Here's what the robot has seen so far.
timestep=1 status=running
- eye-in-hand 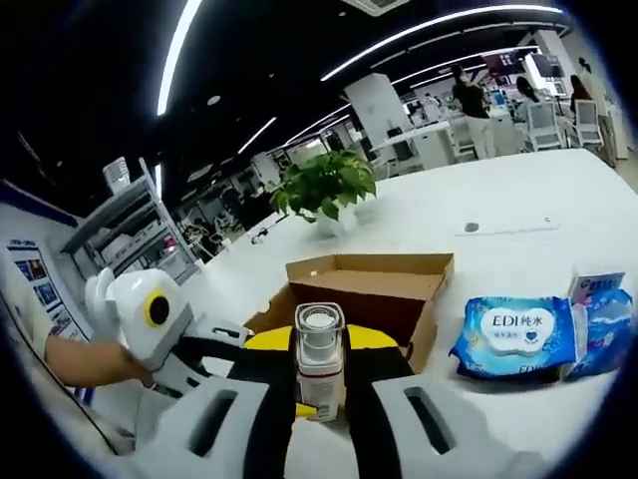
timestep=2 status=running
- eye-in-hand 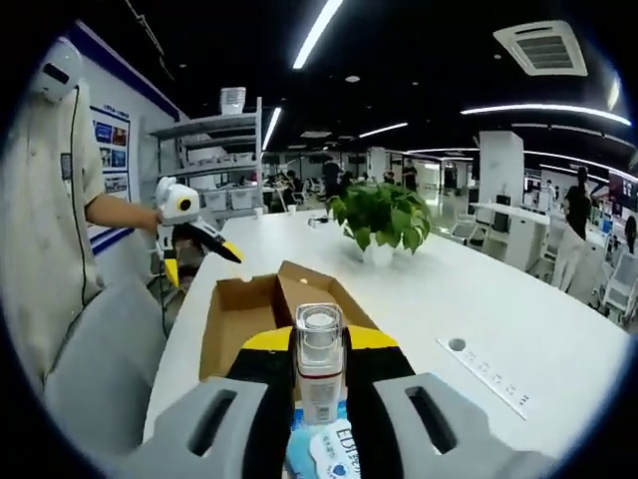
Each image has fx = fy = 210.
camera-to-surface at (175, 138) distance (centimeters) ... 257.6
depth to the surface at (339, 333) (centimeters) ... 10.5
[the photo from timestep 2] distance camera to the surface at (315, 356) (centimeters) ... 10.2
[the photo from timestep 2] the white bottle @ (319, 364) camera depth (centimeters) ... 10.1
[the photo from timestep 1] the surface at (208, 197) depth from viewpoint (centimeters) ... 568.7
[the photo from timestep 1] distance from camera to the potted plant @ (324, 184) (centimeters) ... 64.3
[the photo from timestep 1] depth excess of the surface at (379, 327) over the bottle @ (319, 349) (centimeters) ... 19.8
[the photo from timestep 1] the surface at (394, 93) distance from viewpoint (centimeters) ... 421.8
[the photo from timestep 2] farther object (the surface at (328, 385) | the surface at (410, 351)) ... surface at (410, 351)
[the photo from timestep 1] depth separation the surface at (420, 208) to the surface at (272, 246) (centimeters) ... 38.7
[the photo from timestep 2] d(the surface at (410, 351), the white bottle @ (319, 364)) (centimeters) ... 33.2
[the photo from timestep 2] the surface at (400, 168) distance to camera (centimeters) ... 565.3
